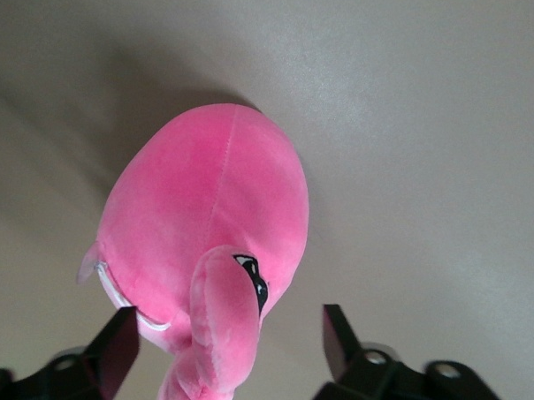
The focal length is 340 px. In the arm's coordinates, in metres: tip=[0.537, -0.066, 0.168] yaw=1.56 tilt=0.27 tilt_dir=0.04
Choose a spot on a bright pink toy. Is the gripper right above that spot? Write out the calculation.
Bright pink toy: pixel (199, 245)
Where the gripper would land: (230, 313)
Offset right in the image ≈ -0.016 m
Offset up in the image ≈ 0.024 m
Image right, in the arm's axes = (cos(yaw), sin(yaw)) = (cos(1.56), sin(1.56)) = (0.011, 1.000)
Image up, in the arm's axes = (-sin(yaw), cos(yaw)) = (-1.000, 0.011)
Move = offset right · image right + offset up · image up = -0.016 · (0.011, 1.000) + 0.024 · (-1.000, 0.011) = (-0.024, -0.016) m
Goal = tip + move = (0.537, -0.066) + (-0.024, -0.016) = (0.513, -0.082) m
Length of the move = √((-0.024)² + (-0.016)²) = 0.029 m
Lined up (within 0.02 m)? 0.029 ≥ 0.02, so no
